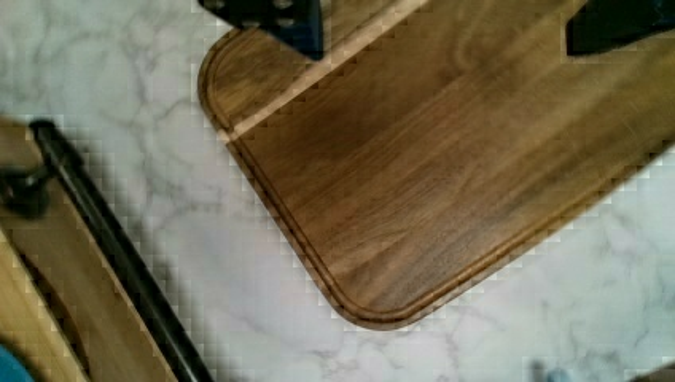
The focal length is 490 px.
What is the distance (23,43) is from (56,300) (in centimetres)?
30.4

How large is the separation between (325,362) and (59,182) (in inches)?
10.34

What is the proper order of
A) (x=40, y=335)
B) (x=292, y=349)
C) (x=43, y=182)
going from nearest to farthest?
(x=40, y=335), (x=43, y=182), (x=292, y=349)

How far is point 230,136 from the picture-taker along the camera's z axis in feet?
1.480

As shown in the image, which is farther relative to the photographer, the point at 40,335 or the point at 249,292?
the point at 249,292

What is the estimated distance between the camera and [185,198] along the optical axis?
18.10 inches

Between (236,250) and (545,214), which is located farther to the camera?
(236,250)

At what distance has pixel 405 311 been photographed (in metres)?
0.410

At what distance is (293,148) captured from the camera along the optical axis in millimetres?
440

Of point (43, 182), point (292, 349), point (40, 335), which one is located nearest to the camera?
point (40, 335)

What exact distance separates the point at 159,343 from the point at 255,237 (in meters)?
0.126

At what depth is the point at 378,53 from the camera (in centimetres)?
44.0

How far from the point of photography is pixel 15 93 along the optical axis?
50.0 cm

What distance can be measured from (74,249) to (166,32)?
0.223 m

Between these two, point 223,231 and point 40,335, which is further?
point 223,231

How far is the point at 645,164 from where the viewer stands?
412mm

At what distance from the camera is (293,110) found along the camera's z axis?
44.4 cm

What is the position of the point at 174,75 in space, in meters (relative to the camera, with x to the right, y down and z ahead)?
(-0.165, -0.107, 0.477)

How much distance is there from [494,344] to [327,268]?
15.5cm

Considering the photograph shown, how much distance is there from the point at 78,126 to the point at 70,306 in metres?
0.203

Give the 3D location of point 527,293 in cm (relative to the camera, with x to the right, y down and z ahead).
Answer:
(15.5, 9.2, 41.8)

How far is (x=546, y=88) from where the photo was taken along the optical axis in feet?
1.383

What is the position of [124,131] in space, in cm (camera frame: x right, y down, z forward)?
(-21.3, -5.3, 47.7)
